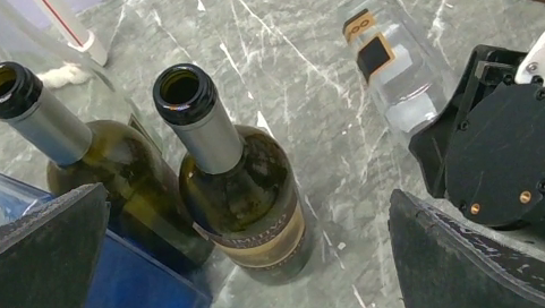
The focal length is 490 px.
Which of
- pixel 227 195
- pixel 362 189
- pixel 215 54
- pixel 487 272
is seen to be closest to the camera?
pixel 487 272

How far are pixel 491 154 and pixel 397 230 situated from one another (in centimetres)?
7.4

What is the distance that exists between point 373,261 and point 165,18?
400mm

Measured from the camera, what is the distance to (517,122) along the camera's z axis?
0.186 meters

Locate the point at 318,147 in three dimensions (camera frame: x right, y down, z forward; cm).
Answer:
(4.9, -0.7, 52.1)

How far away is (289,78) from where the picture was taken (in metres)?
0.563

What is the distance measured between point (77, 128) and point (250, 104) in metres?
0.288

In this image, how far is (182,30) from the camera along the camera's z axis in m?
0.620

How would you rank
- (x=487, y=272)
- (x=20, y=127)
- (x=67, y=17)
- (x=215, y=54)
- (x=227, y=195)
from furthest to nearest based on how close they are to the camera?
(x=215, y=54), (x=67, y=17), (x=227, y=195), (x=20, y=127), (x=487, y=272)

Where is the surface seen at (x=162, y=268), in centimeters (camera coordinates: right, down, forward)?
(-7.9, 8.2, 35.2)

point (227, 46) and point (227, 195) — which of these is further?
point (227, 46)

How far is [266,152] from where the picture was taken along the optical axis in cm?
30.4

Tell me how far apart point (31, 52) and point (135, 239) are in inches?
6.12

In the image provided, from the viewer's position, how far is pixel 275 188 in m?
0.308

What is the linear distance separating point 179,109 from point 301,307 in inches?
11.62

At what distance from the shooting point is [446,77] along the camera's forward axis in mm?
415

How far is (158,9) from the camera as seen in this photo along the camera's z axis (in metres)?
0.640

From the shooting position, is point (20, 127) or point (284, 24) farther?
point (284, 24)

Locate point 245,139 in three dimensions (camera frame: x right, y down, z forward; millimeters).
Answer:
(-16, -9, 291)

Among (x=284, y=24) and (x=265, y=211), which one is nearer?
(x=265, y=211)

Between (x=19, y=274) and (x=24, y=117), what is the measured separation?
17.3cm

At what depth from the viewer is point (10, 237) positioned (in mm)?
99

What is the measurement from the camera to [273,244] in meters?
0.346
